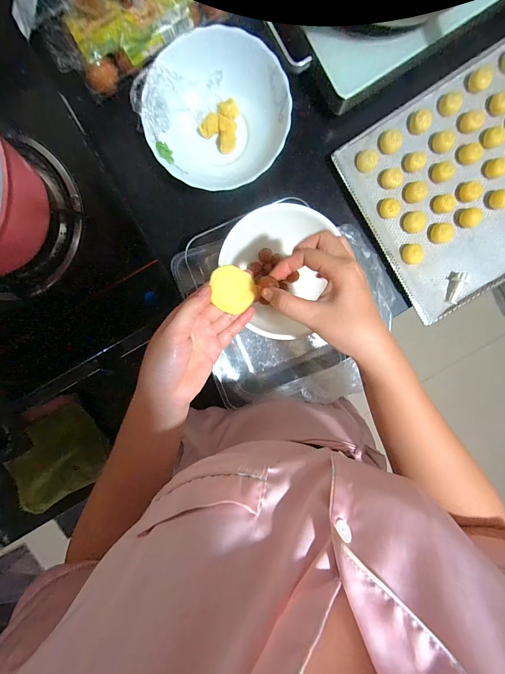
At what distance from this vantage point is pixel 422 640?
5.64 inches

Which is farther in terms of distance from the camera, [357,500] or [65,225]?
[65,225]

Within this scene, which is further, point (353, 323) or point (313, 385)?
point (313, 385)

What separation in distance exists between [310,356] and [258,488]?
28.4 cm

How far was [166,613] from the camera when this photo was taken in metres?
0.153

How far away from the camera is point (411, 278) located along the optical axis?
47.2 centimetres

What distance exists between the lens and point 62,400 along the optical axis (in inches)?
18.64

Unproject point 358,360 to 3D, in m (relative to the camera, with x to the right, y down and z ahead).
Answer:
(0.098, 0.022, 0.273)

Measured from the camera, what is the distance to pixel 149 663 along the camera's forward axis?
0.455 feet

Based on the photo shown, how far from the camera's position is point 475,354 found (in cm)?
137.1

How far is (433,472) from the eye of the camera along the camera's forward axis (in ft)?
0.923

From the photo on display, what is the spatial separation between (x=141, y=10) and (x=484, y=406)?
5.765 ft

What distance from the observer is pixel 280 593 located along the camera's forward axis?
0.164m

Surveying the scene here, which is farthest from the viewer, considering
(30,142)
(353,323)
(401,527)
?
(30,142)

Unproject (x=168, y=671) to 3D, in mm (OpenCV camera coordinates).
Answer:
(-39, 155, 137)

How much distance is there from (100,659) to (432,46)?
0.676 m

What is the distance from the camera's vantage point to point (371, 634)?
0.150 metres

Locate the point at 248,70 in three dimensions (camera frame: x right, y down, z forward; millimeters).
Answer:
(-5, -367, 406)

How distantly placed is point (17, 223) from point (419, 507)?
1.411 ft

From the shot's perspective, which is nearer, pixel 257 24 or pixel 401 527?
pixel 401 527

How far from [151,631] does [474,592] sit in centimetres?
17.3

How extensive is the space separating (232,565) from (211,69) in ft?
1.835

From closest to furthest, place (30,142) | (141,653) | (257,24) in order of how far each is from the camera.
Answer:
(141,653) → (30,142) → (257,24)
